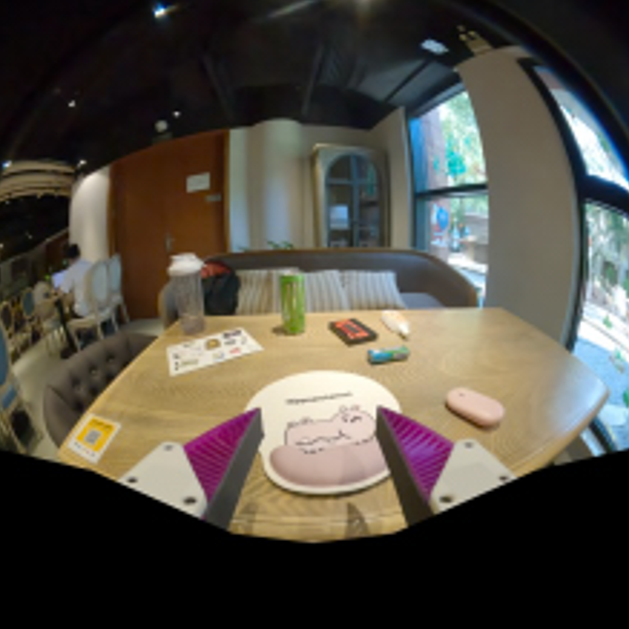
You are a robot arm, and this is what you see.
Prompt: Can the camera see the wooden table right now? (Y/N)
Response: Y

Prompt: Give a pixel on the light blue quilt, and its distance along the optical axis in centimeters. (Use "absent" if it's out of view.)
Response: absent

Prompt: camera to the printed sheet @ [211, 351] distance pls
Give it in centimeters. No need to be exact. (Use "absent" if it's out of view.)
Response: approx. 54cm

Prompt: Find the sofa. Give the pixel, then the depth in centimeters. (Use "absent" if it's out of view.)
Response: [366, 277], 151cm

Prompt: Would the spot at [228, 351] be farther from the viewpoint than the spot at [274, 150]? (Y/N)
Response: N

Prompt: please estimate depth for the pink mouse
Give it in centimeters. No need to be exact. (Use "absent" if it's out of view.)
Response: approx. 30cm

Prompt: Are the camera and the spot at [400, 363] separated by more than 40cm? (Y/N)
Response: Y

